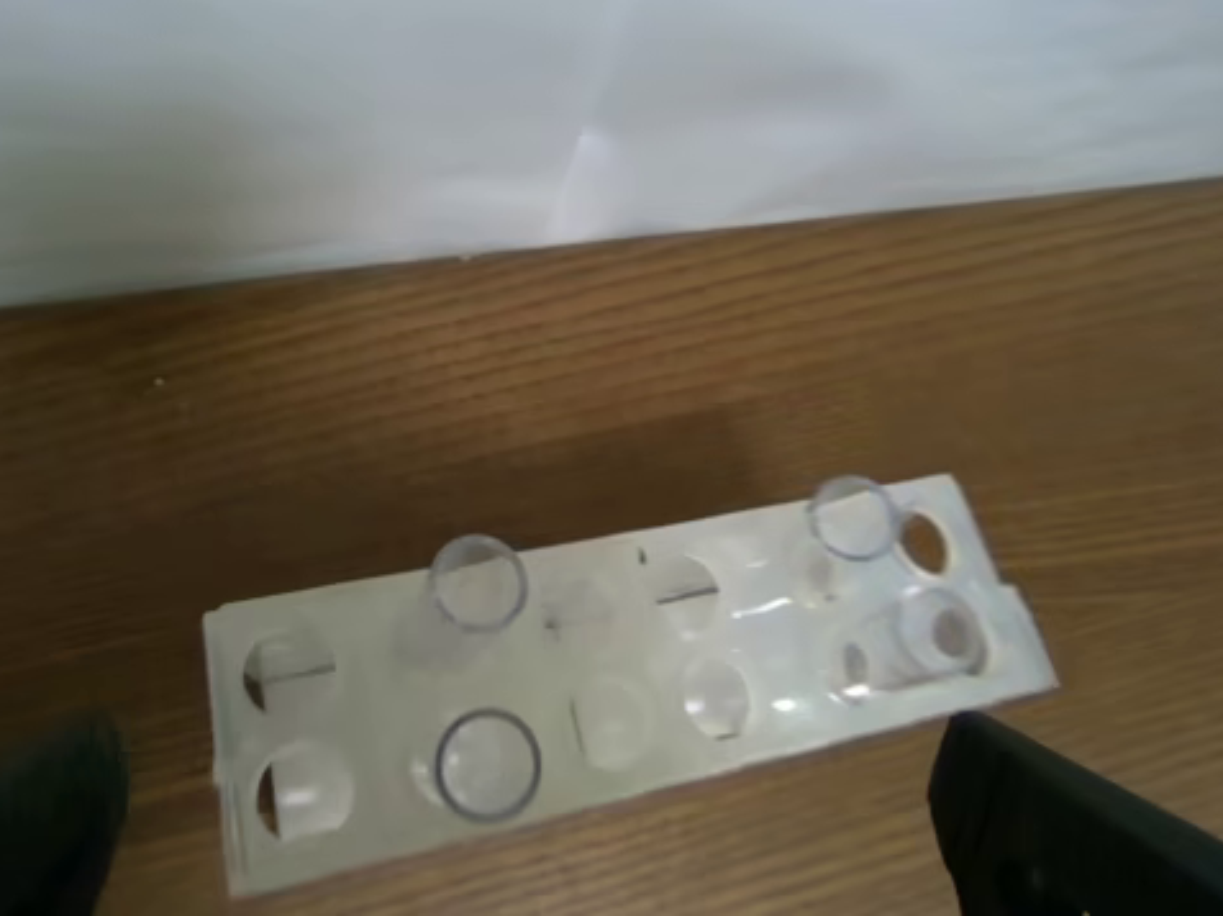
will need to grip the white perforated plastic rack near (465,699), how wide is it
Round it.
0.05 meters
How far does the white perforated plastic rack near (465,699) lie from the point of view of this shot? Round it.
0.17 meters
Before I go further, how long is the white perforated plastic rack near (465,699)? Round it.
0.18 meters
